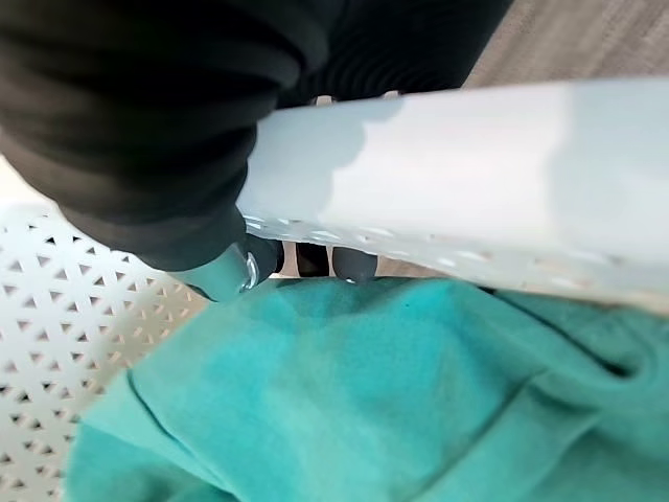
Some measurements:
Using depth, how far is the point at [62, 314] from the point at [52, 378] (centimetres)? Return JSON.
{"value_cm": 3.0}
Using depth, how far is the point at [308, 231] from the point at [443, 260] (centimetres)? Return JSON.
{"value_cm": 3.3}
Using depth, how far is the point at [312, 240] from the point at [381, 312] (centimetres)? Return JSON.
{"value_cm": 3.0}
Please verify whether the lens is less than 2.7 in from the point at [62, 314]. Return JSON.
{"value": false}
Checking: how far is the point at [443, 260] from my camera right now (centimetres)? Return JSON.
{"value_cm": 7.8}
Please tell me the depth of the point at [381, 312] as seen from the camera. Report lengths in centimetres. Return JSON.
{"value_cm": 9.9}
